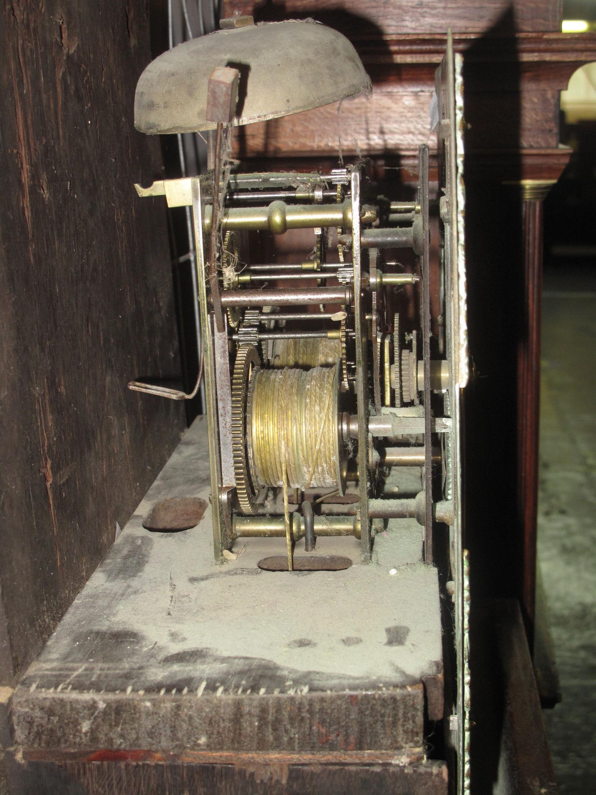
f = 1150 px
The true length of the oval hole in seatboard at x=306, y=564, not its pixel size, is 0.041 m.
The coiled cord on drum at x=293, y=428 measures 0.037 m across.
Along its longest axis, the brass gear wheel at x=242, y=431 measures 0.070 m.
